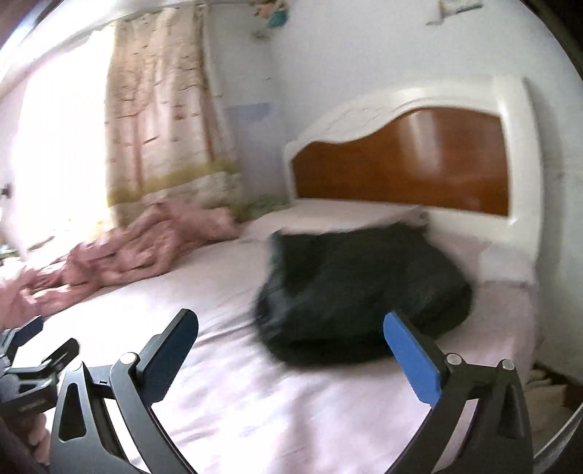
Q1. Depth reading at the surface at (230, 189)? (in cm) No need to be exact.
A1. 127

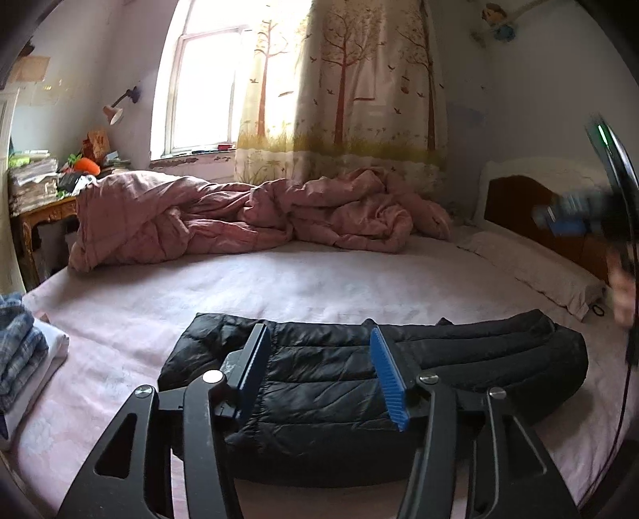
Q2. Depth reading at the surface at (379, 237)? (in cm) No need to be exact.
A2. 81

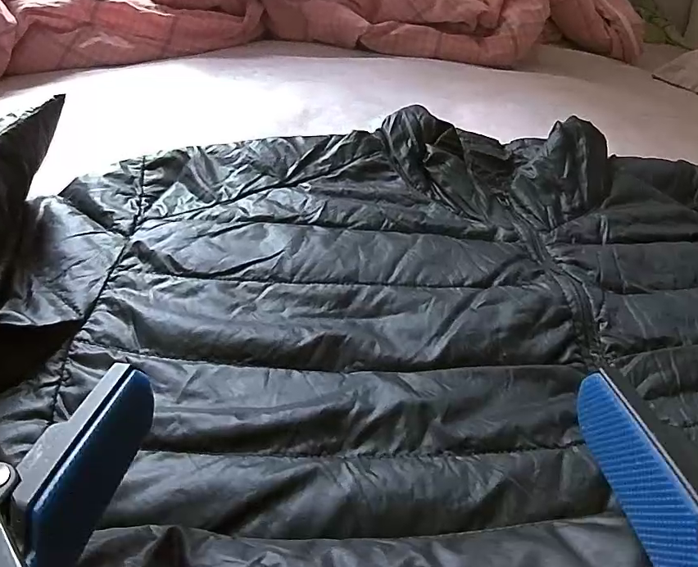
Q3. Depth reading at the surface at (64, 533)? (in cm) No need to be exact.
A3. 7

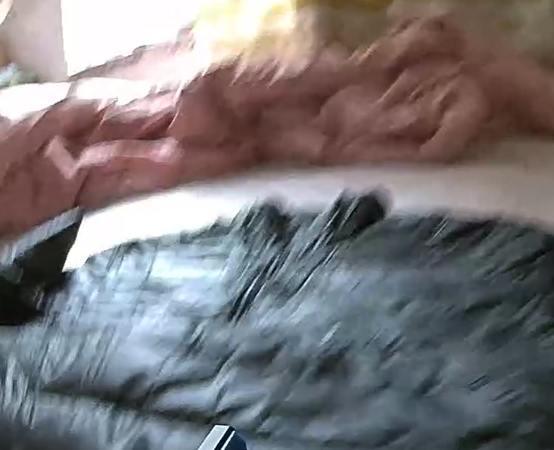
Q4. Depth reading at the surface at (7, 274)? (in cm) No need to be exact.
A4. 42

